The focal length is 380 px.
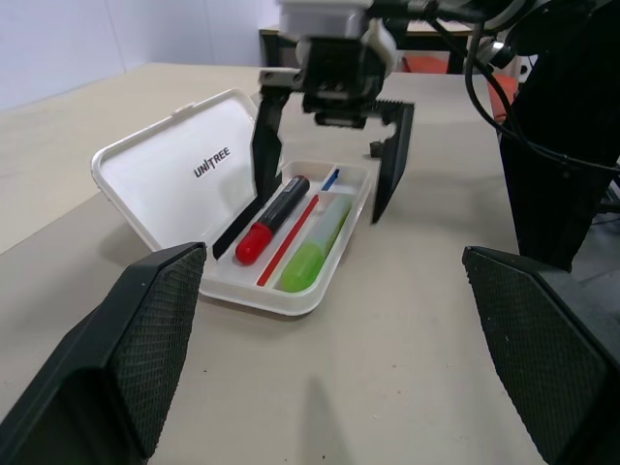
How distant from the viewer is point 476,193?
358 mm

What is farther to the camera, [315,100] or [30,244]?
[30,244]

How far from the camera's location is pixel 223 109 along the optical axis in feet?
1.03

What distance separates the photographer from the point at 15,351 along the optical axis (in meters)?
0.21

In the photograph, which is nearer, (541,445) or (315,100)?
(541,445)

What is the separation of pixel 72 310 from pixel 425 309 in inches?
8.80

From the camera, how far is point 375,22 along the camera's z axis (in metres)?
0.20

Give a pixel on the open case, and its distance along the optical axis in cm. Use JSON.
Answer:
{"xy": [183, 179], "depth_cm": 27.3}

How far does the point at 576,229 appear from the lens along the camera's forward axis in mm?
1052

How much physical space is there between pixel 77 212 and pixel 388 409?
1.008 ft

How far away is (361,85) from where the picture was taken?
0.21 metres

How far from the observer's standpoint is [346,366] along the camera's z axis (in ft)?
0.68

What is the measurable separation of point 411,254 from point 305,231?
8.4 cm

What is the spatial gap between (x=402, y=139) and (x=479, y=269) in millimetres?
154

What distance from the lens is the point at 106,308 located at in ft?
0.22

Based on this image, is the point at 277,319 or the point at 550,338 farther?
the point at 277,319

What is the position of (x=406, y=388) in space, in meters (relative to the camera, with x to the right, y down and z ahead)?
(0.051, 0.081, 0.196)

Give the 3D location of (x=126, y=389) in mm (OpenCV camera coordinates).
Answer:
(-29, 25, 60)
